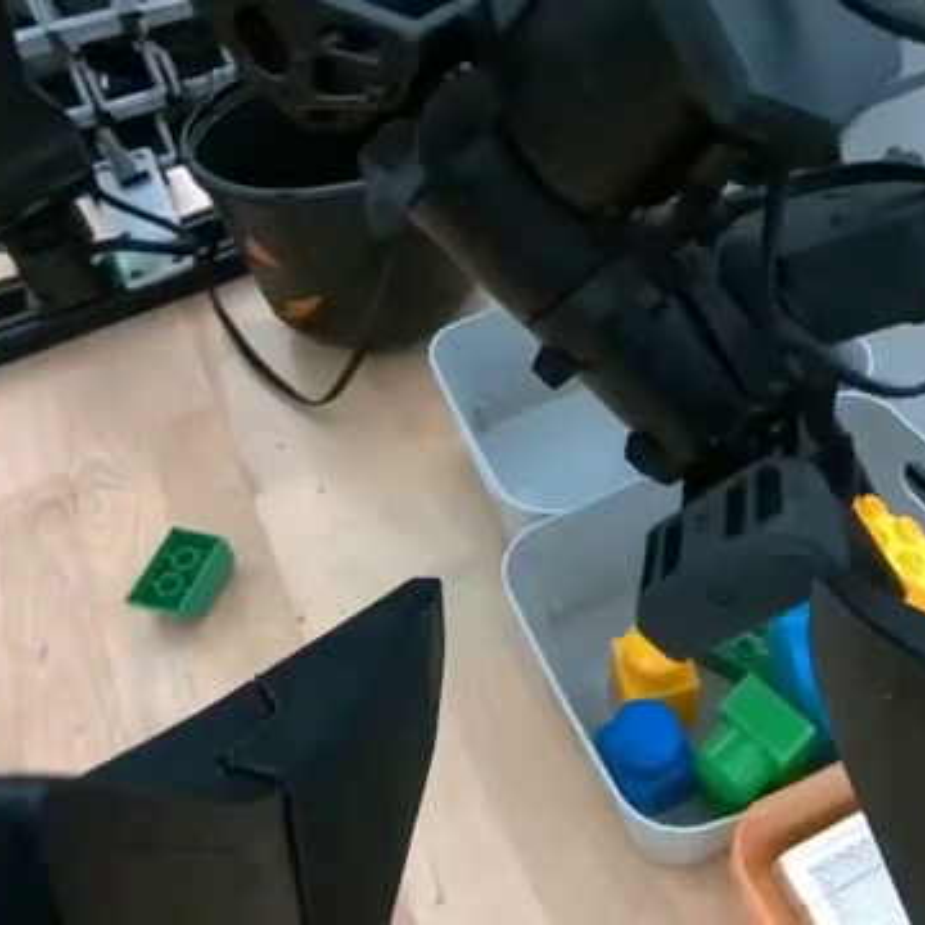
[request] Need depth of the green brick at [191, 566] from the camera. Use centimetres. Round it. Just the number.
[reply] 43
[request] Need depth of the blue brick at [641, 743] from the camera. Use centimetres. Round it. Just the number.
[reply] 31
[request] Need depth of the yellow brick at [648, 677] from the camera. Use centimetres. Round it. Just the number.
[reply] 33
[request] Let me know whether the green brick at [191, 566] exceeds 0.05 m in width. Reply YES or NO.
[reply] NO
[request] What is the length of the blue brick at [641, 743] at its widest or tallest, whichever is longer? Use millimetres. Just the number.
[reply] 43
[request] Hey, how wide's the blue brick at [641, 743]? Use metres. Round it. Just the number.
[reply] 0.03
